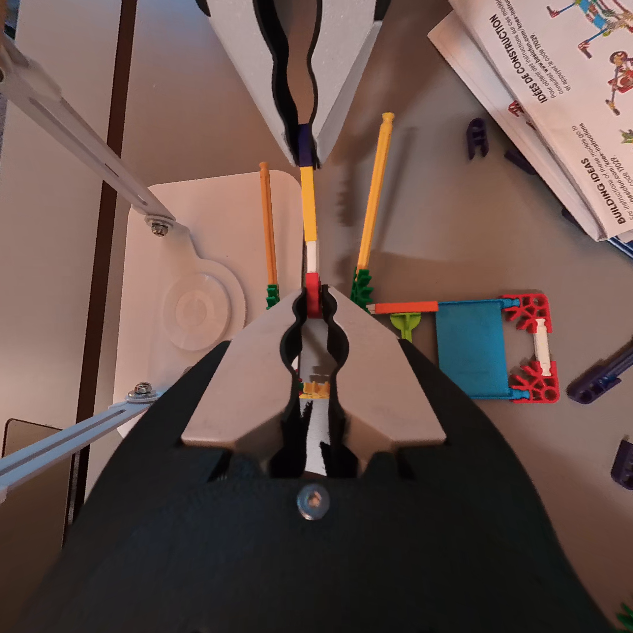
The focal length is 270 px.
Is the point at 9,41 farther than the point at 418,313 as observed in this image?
No

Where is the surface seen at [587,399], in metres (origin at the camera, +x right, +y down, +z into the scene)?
(0.151, 0.046, 0.148)

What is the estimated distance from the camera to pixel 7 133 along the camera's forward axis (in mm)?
299

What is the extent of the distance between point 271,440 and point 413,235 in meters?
0.163

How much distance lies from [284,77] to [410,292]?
13.4 centimetres

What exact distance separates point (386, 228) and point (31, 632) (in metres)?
0.205

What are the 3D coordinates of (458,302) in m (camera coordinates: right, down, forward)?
(0.087, -0.008, 0.162)

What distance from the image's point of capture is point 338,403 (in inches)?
2.84

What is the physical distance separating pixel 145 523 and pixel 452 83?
0.268 metres

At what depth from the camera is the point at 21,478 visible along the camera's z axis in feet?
0.327

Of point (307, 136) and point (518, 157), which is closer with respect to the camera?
point (307, 136)

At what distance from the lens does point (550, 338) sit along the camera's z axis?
158mm

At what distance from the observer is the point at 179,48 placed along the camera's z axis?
0.802 ft

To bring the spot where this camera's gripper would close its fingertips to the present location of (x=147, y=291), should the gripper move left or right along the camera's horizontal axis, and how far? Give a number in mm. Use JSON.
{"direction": "left", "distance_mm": 147}

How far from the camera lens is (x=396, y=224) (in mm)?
186

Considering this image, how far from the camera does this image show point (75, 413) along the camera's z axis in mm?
249

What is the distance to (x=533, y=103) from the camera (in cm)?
15.0

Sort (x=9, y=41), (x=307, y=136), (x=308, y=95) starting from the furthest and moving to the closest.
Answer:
(x=308, y=95)
(x=307, y=136)
(x=9, y=41)

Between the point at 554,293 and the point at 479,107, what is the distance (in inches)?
5.16

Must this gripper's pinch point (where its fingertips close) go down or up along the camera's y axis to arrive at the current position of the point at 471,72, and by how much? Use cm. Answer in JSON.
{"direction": "up", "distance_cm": 14.5}

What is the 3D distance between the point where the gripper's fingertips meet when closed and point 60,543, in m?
0.335

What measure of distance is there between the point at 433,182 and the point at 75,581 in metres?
0.226

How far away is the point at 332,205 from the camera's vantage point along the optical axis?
0.651 ft

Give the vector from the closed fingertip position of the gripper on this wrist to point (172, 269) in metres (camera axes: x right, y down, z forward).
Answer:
(-0.120, -0.024, 0.070)

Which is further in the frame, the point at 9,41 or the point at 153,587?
the point at 9,41

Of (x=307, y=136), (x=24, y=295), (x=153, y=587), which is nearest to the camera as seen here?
(x=153, y=587)

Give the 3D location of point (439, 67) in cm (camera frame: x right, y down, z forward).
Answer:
(8.6, -17.4, 18.5)
